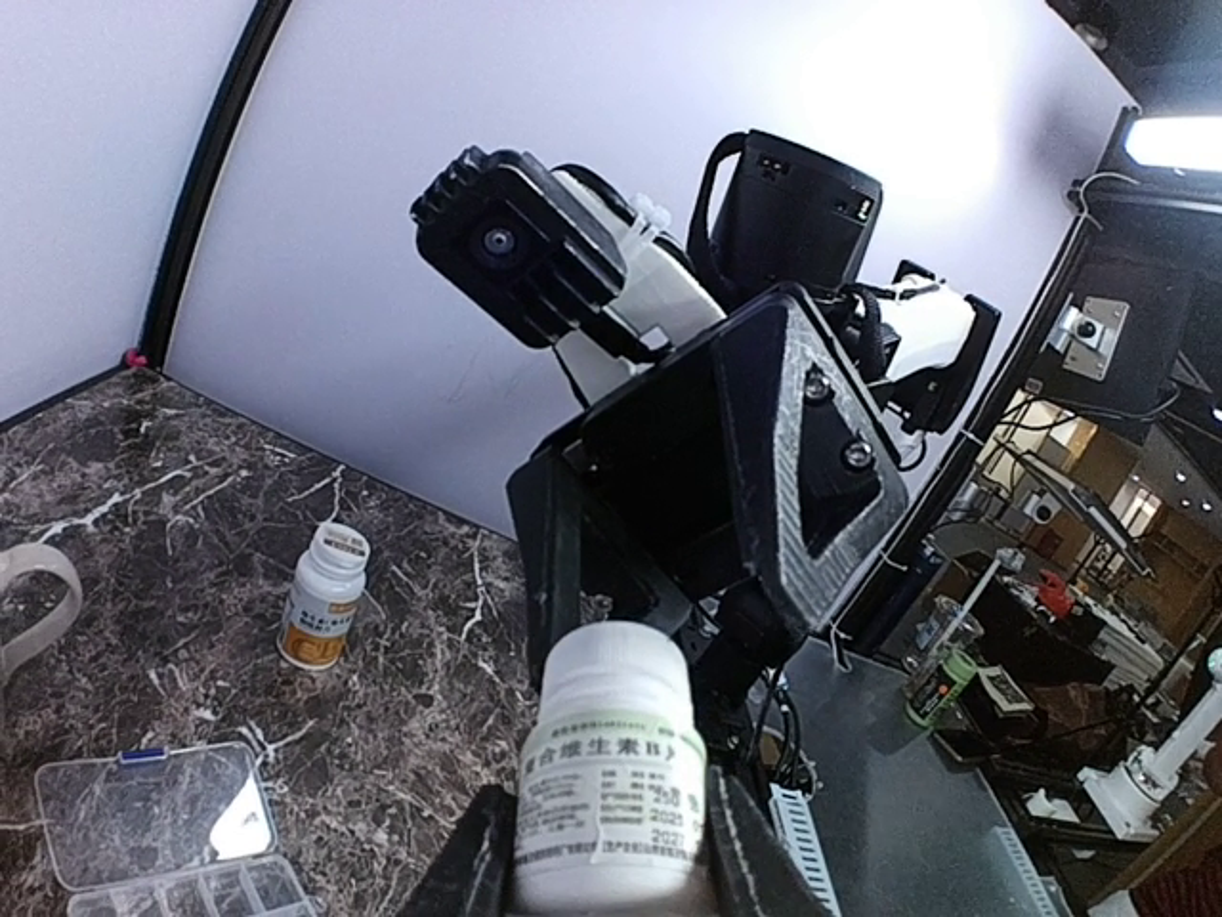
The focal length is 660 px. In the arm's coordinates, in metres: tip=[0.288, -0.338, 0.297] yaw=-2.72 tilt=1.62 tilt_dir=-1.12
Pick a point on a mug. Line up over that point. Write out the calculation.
Mug: pixel (27, 558)
Spot straight below the gripper: (610, 809)
Error right in the image ≈ -0.233 m
Error up in the image ≈ 0.132 m
Image right, in the arm's axes = (cos(yaw), sin(yaw)) = (cos(-2.72), sin(-2.72)) = (-0.912, -0.409)
Image up, in the arm's axes = (-sin(yaw), cos(yaw)) = (0.409, -0.912)
Move = error right * image right + error up * image up = -0.233 * (-0.912, -0.409) + 0.132 * (0.409, -0.912) = (0.266, -0.025) m
New position = tip + move = (0.288, -0.338) + (0.266, -0.025) = (0.554, -0.363) m
Distance to move = sqrt(0.266^2 + (-0.025)^2) = 0.267 m
Lined up before moving (within 0.02 m)? 0.267 >= 0.02, so no
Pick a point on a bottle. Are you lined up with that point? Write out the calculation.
Bottle: pixel (329, 581)
Spot straight below the gripper: (610, 809)
Error right in the image ≈ -0.106 m
Error up in the image ≈ 0.282 m
Image right, in the arm's axes = (cos(yaw), sin(yaw)) = (cos(-2.72), sin(-2.72)) = (-0.912, -0.409)
Image up, in the arm's axes = (-sin(yaw), cos(yaw)) = (0.409, -0.912)
Move = error right * image right + error up * image up = -0.106 * (-0.912, -0.409) + 0.282 * (0.409, -0.912) = (0.212, -0.214) m
New position = tip + move = (0.288, -0.338) + (0.212, -0.214) = (0.500, -0.552) m
Distance to move = sqrt(0.212^2 + (-0.214)^2) = 0.301 m
Lined up (within 0.02 m)? 0.301 >= 0.02, so no
